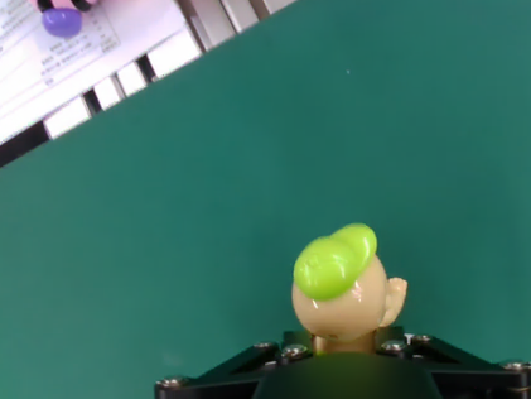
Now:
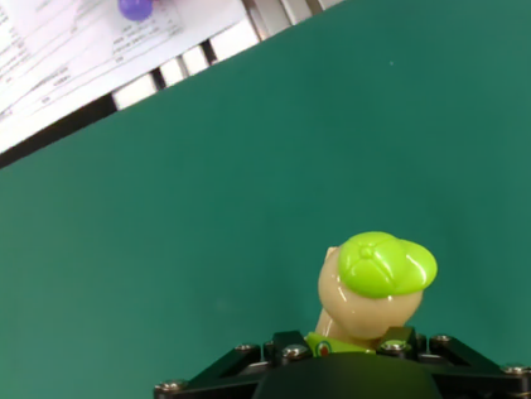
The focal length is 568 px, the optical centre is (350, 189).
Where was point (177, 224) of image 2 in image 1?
[119, 262]
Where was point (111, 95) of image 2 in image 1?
[42, 122]
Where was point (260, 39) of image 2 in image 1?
[203, 50]
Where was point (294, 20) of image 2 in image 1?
[239, 27]
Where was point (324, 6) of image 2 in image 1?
[272, 10]
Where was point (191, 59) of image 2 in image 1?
[126, 78]
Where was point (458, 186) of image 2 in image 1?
[430, 204]
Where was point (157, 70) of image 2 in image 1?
[90, 91]
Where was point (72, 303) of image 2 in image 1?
[9, 357]
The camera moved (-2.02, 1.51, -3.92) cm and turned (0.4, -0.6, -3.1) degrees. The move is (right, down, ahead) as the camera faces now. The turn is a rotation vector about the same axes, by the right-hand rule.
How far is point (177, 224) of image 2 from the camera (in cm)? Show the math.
In image 1: (119, 262)
Lens distortion: small
Without the rotation = (119, 262) rotated by (-0.4, 0.6, 3.1) degrees = (122, 253)
Shift in x = 122 − 177 = -55 px
Pixels from centre = 122 − 350 = -228 px
Depth = (focal length × move right − pixels from centre × move ahead) ÷ shift = (568 × (-2.02) − (-228) × (-3.92)) ÷ (-55) = (-1147.36 − 893.76) ÷ (-55) = -2041.12 ÷ (-55) = 37.1 cm
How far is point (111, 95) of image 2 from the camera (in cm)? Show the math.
In image 1: (42, 122)
Lens distortion: small
Without the rotation = (42, 122) rotated by (-0.4, 0.6, 3.1) degrees = (54, 110)
Shift in x = 54 − 111 = -57 px
Pixels from centre = 54 − 350 = -296 px
Depth = (focal length × move right − pixels from centre × move ahead) ÷ shift = (568 × (-2.02) − (-296) × (-3.92)) ÷ (-57) = (-1147.36 − 1160.32) ÷ (-57) = -2307.68 ÷ (-57) = 40.5 cm
